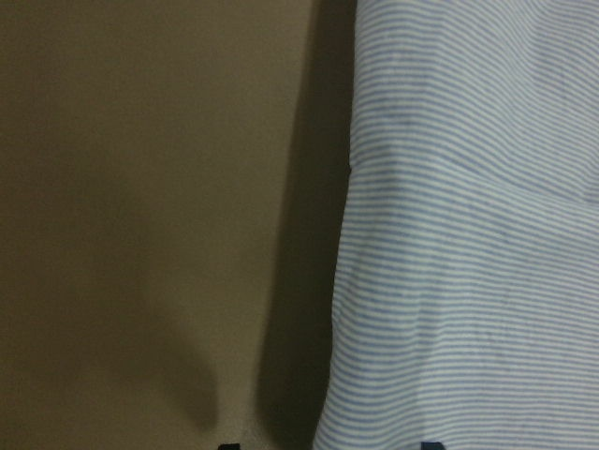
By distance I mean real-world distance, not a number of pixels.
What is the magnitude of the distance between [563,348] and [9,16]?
238 millimetres

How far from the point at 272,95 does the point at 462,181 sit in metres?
0.075

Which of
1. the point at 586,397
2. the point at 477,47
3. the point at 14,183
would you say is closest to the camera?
the point at 14,183

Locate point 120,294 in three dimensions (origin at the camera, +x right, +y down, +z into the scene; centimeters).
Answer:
(-6.0, 2.2, 14.5)

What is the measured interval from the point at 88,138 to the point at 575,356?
210 millimetres

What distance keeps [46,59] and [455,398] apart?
18.6 centimetres

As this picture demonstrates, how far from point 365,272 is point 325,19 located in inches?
3.66

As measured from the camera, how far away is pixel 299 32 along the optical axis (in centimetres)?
15.7

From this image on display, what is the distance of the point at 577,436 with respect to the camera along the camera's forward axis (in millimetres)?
188

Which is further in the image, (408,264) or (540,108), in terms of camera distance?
(540,108)

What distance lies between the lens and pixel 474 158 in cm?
15.9

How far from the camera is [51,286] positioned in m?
0.140

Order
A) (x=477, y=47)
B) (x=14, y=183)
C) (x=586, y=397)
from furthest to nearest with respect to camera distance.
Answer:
(x=586, y=397) → (x=477, y=47) → (x=14, y=183)

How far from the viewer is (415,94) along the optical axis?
147 mm

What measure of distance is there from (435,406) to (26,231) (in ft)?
0.507

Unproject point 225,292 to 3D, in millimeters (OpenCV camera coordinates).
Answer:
(-26, 23, 153)

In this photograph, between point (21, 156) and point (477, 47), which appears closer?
point (21, 156)

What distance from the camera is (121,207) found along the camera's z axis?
144mm

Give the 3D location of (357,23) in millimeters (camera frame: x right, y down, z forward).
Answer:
(20, -70, 149)

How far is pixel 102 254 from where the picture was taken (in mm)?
143

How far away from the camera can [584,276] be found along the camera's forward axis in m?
0.185

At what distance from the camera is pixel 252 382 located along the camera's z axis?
15.7 cm

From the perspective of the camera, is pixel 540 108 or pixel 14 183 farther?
pixel 540 108
